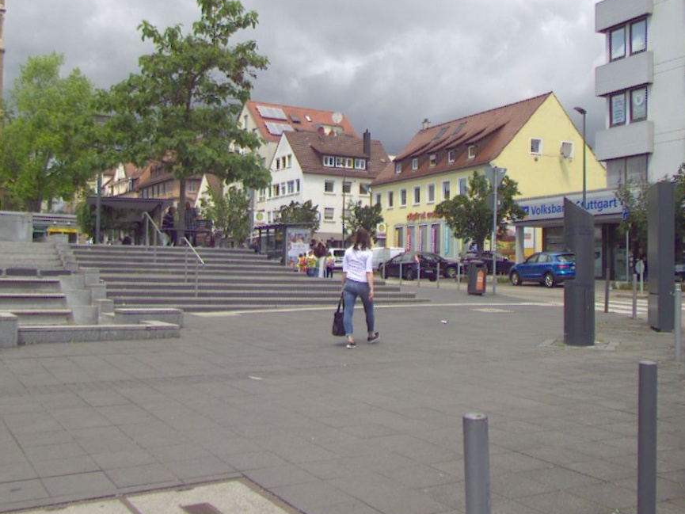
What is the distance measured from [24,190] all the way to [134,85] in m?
47.0

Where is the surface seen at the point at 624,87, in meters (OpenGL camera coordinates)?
(15.45, 9.06, -45.04)

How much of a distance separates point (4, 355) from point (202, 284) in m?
8.76

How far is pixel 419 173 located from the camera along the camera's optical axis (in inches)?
2555

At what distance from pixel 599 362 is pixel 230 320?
7067mm

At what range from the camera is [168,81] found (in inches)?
902

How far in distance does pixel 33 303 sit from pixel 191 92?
977cm

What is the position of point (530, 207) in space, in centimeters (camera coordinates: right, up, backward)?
(975, 249, -4239)

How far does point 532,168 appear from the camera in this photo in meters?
58.8

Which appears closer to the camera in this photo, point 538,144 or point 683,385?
point 683,385

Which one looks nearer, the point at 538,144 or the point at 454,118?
the point at 538,144

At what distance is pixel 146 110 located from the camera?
23.9m

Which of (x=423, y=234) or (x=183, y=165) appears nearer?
(x=183, y=165)

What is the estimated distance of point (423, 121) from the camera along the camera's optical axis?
244 ft

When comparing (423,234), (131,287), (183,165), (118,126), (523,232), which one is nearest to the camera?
(131,287)

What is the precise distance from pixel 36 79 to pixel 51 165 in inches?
316

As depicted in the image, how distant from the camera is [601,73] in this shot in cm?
4591

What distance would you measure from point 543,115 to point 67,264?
154 feet

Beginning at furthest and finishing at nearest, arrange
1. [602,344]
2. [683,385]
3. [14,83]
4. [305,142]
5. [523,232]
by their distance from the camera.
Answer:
1. [305,142]
2. [14,83]
3. [523,232]
4. [602,344]
5. [683,385]

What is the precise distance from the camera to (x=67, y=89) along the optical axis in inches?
2630

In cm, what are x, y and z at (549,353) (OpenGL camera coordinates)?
(279, -126, -1109)

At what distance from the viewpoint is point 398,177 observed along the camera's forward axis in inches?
2659

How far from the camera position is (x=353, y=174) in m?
78.5
